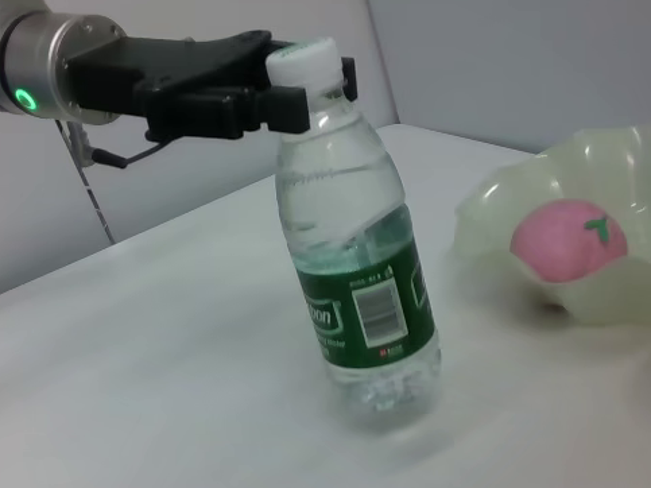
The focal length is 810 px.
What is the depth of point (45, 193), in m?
0.873
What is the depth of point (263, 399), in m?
0.526
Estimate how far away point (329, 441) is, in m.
0.467
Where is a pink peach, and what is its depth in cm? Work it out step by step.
Pixel: (569, 239)
Opposite edges: (526, 264), (607, 216)
Size in the image = √((607 − 526)² + (264 − 216)²) = 94 px
Physical size ≈ 5.4 cm
Distance = focal length × physical size ÷ size in the image = 810 × 5.4 ÷ 94 = 46.5 cm
